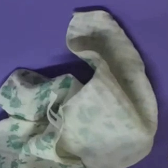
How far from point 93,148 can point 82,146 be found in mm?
11

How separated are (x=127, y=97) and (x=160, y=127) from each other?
0.318 feet

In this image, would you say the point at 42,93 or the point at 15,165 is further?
the point at 15,165

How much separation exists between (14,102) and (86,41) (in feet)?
0.29

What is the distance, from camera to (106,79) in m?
0.32

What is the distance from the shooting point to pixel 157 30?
0.37 metres

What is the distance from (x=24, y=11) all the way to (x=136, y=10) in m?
0.10

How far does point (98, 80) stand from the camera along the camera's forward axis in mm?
310

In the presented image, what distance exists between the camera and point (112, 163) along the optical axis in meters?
0.39

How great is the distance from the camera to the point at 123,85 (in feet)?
1.19

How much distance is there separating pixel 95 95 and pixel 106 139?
5.9cm

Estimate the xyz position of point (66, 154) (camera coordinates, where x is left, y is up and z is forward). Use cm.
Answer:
(1.7, -6.6, 36.0)

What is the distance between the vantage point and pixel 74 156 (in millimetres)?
372

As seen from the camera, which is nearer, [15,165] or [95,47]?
[95,47]

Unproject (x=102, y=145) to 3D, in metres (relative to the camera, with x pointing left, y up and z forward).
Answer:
(-0.016, -0.057, 0.363)

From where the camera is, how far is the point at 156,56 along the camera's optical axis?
38.0 centimetres

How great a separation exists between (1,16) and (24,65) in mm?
52

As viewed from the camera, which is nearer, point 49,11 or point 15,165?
point 49,11

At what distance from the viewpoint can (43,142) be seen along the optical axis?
337 millimetres

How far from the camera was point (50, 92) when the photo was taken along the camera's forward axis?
329 mm

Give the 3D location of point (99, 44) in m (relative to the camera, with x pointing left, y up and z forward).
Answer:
(-0.013, 0.035, 0.354)
